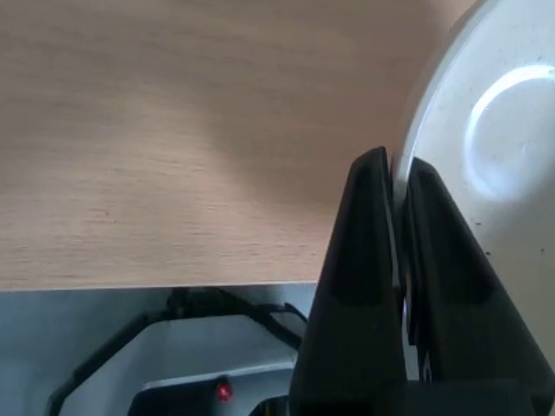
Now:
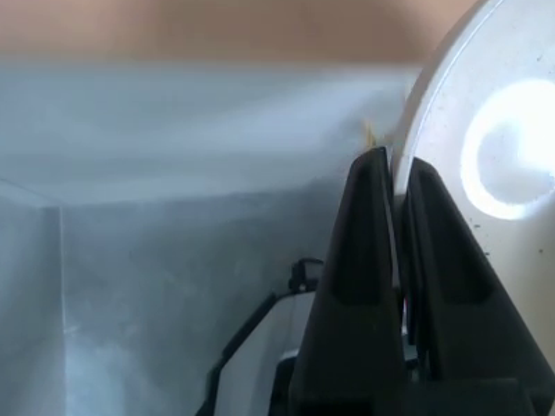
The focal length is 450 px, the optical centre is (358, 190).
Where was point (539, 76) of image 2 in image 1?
moved
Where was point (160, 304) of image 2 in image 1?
[9, 317]
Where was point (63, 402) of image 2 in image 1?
out of view
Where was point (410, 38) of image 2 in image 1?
[301, 202]
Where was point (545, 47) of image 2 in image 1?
moved
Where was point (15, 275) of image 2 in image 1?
out of view
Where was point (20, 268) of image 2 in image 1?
out of view
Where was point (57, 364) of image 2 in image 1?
out of view
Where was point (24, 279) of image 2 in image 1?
out of view
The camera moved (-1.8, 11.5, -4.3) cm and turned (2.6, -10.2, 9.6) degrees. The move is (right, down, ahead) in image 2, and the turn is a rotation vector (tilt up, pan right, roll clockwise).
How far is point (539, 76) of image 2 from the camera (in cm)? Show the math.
Match in image 1: it moved, so can't triangulate
Estimated depth ≈ 14.7 cm
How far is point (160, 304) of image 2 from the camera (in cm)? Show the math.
Match in image 1: (9, 317)
Lens distortion: too large to triangulate
Estimated depth ≈ 89.1 cm
